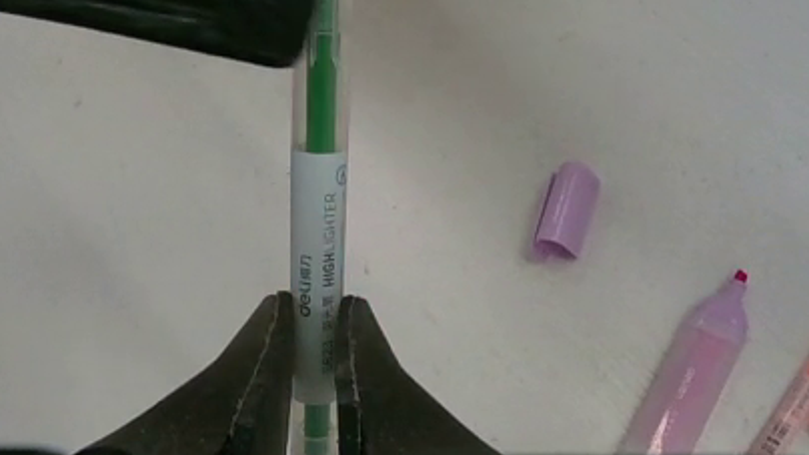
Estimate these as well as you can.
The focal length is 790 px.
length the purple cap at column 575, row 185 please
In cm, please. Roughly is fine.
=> around 4cm
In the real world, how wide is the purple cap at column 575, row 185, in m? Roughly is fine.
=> It measures about 0.02m.
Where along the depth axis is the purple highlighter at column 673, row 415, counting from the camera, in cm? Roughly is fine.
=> Roughly 31cm.
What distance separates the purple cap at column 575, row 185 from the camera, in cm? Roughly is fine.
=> Depth: 34cm.
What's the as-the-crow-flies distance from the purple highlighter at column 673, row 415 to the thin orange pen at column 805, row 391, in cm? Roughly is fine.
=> They're about 5cm apart.
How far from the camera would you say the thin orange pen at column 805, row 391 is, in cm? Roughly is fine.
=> Somewhere near 31cm.
